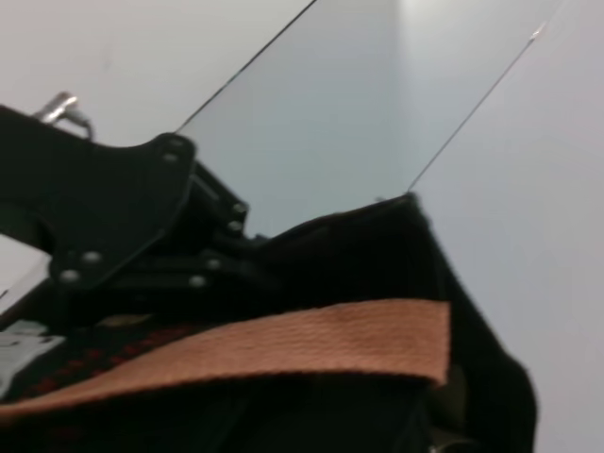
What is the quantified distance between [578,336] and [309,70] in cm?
54.9

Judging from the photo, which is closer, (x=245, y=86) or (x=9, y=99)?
(x=9, y=99)

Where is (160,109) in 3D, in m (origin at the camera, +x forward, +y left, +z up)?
(0.839, 0.215, 0.173)

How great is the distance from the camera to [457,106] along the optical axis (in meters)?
0.754

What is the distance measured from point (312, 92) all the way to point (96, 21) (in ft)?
0.997

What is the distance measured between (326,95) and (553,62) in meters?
0.307

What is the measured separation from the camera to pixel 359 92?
0.822 m

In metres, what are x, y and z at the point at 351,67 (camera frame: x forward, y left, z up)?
(0.860, -0.065, 0.241)

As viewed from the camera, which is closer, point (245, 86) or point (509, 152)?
point (509, 152)

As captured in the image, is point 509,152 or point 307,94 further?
point 307,94

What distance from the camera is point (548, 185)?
0.636 metres

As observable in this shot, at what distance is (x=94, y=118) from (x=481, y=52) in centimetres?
54.1

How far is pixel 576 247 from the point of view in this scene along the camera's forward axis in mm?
580

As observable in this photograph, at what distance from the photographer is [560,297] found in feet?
1.815

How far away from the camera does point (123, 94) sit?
0.791 metres

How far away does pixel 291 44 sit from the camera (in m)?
0.929

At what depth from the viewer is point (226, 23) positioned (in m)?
0.856
